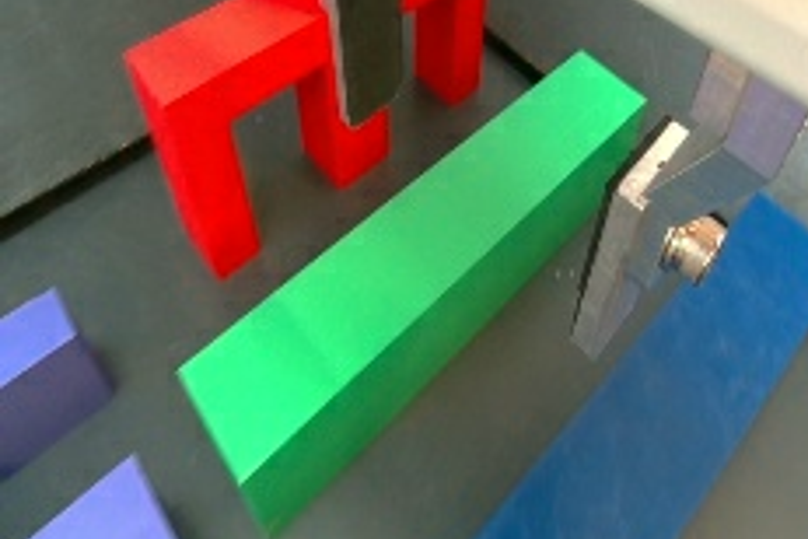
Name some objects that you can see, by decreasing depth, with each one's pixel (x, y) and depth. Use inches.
purple block: [50, 379]; 7.1 in
green rectangular block: [299, 386]; 6.5 in

